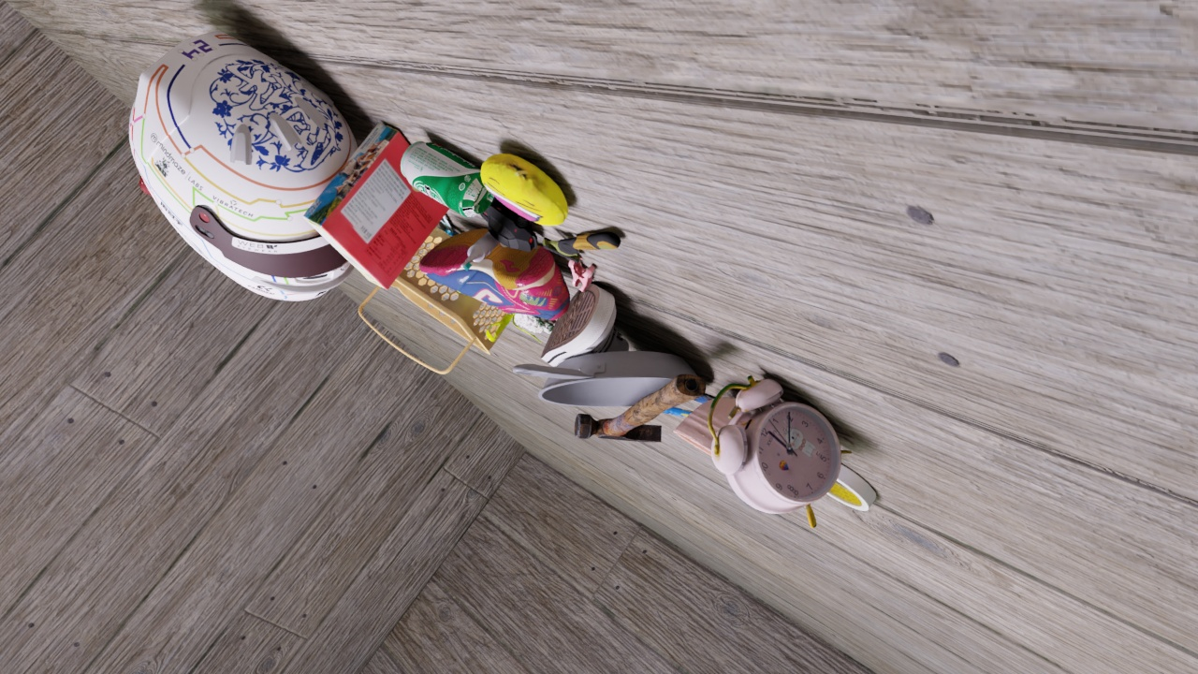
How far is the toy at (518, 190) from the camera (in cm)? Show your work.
Opposite edges: (483, 161), (567, 216)
Real span across the view ~ 9.5 cm
Span in pixels = sqrt((567 - 483)**2 + (216 - 161)**2) = 100 px
Focal length ~ 860 px
Distance from the camera = focal length * real span / span in pixels = 860 * 9.5 / 100 = 81.7 cm
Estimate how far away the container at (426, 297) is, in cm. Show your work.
Opposite edges: (404, 266), (490, 353)
Real span across the view ~ 16.9 cm
Span in pixels = sqrt((490 - 404)**2 + (353 - 266)**2) = 122 px
Distance from the camera = focal length * real span / span in pixels = 860 * 16.9 / 122 = 119.1 cm
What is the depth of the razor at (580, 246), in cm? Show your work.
Opposite edges: (547, 249), (620, 238)
Real span across the view ~ 7.5 cm
Span in pixels = sqrt((620 - 547)**2 + (249 - 238)**2) = 74 px
Distance from the camera = focal length * real span / span in pixels = 860 * 7.5 / 74 = 87.2 cm
